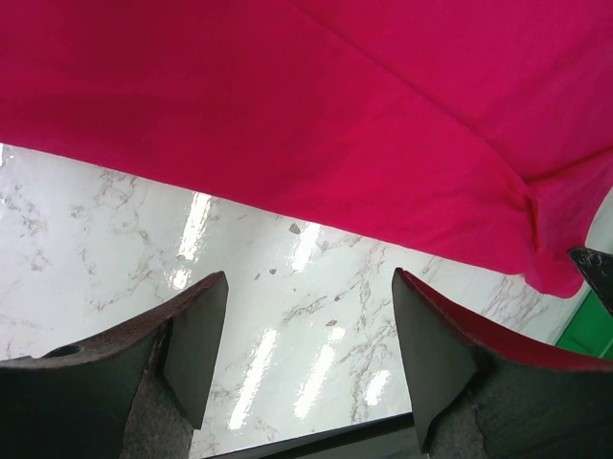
How far from the camera would you say the spot at pixel (301, 136) is?
Answer: 0.219 meters
distance from camera to the spot at pixel (434, 369)?
Answer: 0.097 meters
the depth at the spot at pixel (493, 61)?
Answer: 0.269 meters
What's the distance from my viewpoint to the spot at pixel (127, 259)?
Answer: 0.204 meters
